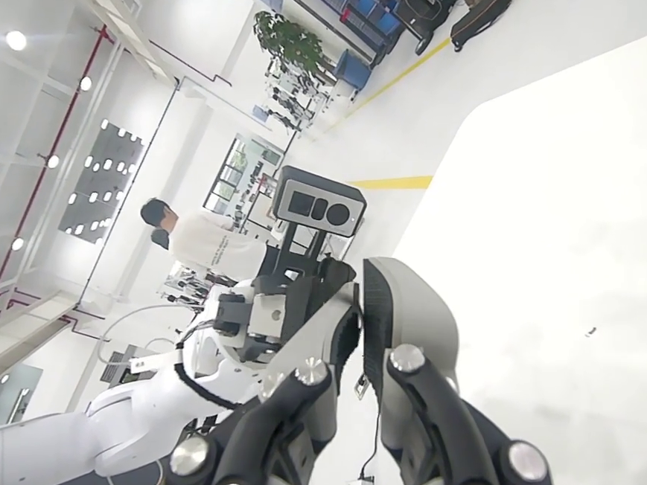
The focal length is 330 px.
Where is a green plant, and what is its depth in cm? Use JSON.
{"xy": [281, 36], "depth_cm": 487.4}
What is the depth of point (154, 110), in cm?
611.6
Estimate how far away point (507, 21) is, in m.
2.18
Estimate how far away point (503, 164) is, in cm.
55.9
